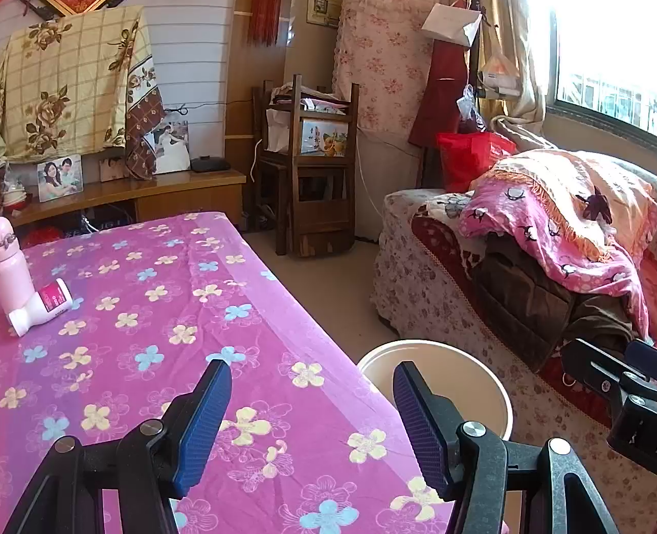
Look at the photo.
Now determine: the spot at 580,225 or the table at 122,366, which is farther from the camera?
the spot at 580,225

For my depth test, please say which of the spot at 344,83 and the spot at 488,236 is the farther object.
the spot at 344,83

i need the depth for the magenta label at 55,299
approx. 32.4 cm

What distance is the spot at 50,208 from the camera at?
approx. 97.1 cm

